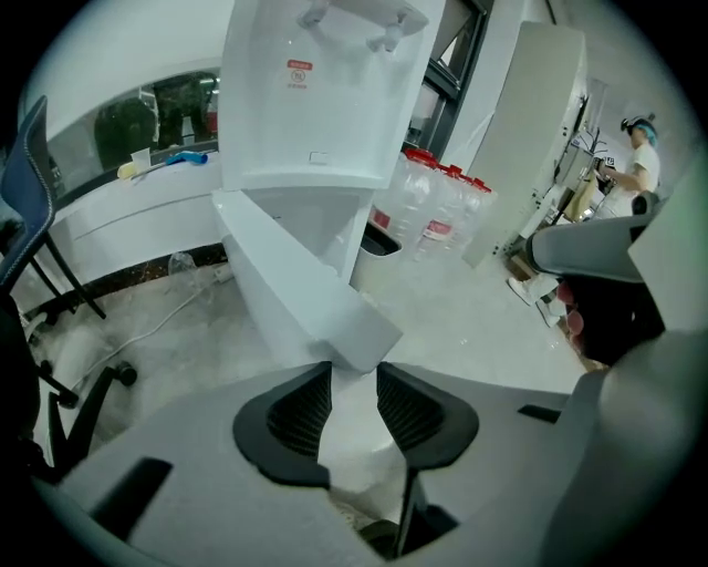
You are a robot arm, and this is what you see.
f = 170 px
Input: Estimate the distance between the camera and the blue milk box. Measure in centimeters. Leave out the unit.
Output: no blue milk box in view
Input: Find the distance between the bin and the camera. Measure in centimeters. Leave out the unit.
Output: 64.2
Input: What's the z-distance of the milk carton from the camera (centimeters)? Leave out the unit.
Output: not in the image
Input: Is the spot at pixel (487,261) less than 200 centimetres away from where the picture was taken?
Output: yes
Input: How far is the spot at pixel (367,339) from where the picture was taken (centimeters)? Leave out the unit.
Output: 10.6
